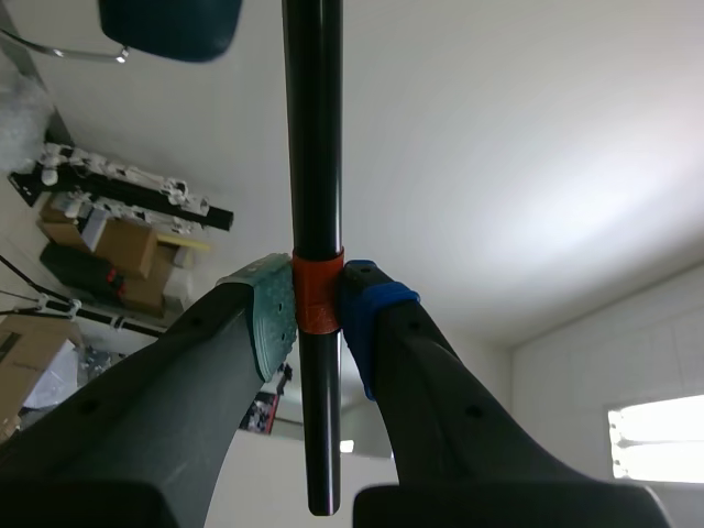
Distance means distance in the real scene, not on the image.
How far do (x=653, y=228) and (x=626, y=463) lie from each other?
96.6 cm

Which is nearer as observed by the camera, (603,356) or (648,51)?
(648,51)

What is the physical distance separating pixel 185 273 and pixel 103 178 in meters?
0.770

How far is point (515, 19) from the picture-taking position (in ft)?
3.320

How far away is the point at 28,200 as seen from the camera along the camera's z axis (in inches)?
64.95

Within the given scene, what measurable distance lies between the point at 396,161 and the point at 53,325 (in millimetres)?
1559

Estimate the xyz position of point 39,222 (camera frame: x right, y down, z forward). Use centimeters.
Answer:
(-133.1, -16.1, 176.8)

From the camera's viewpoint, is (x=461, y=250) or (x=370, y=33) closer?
(x=370, y=33)

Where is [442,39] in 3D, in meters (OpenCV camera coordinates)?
(0.213, -0.565, 1.084)

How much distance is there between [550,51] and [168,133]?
1.267m

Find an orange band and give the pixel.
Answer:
[316, 290]

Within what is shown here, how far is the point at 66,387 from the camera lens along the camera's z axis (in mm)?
1845

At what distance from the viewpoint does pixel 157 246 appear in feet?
7.511

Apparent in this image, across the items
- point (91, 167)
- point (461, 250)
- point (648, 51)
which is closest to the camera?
point (648, 51)

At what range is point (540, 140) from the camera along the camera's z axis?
130.4 centimetres

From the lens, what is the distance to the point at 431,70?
1.166 meters

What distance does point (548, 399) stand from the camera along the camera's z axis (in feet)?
7.563

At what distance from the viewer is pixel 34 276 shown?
1.847m
